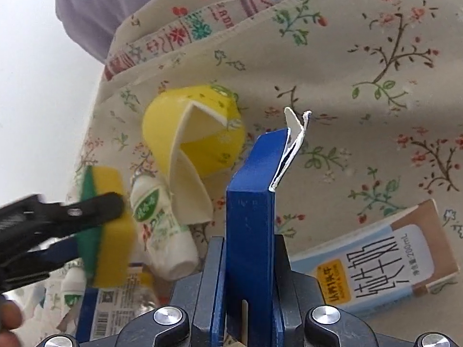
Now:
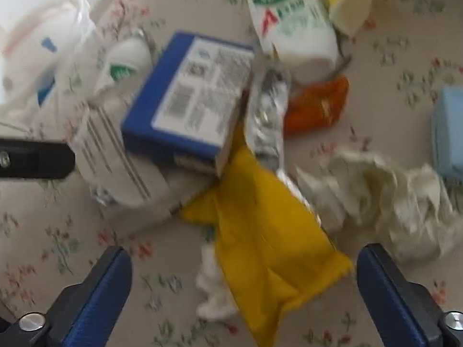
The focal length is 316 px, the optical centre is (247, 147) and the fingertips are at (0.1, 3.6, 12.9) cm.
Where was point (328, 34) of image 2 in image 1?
[183, 237]
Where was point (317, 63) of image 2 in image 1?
[182, 263]
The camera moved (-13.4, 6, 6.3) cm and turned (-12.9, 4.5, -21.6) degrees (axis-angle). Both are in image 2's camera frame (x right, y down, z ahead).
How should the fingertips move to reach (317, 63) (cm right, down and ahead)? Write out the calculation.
Match in image 1: (182, 263)
Lens distortion: small
Without the rotation = (182, 263) rotated by (12.9, -4.5, 21.6) degrees = (135, 155)
Shift in x = 135 - 317 = -182 px
Pixels from centre = 135 - 247 = -112 px
Depth = (focal length * move right - pixels from centre * move ahead) / shift = (316 * (-13.4) - (-112) * 6.3) / (-182) = (-4234.4 - (-705.6)) / (-182) = -3528.8 / (-182) = 19.4 cm
Right of the camera ≈ 4.5 cm
Down from the camera ≈ -5.4 cm
From the fingertips = (right, down, depth) - fingertips = (4.5, -5.4, 19.4) - (0.1, 3.6, 12.9) = (4.4, -9.0, 6.5) cm
Between the fingers? no
